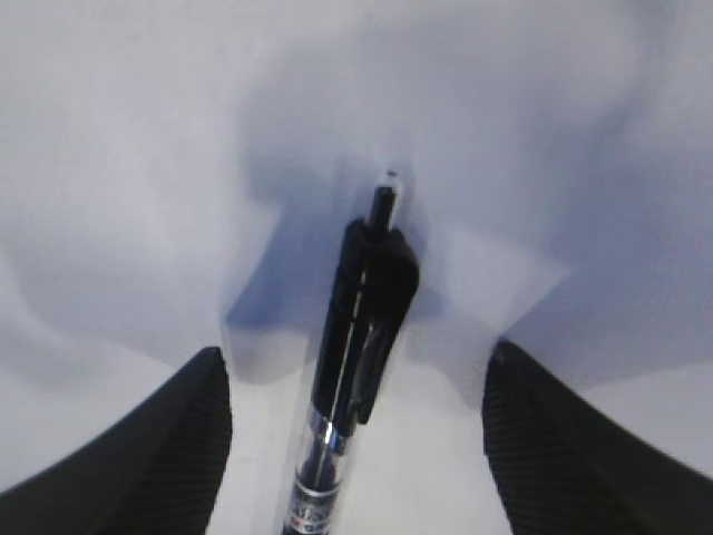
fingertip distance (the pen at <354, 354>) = 0.4 inches
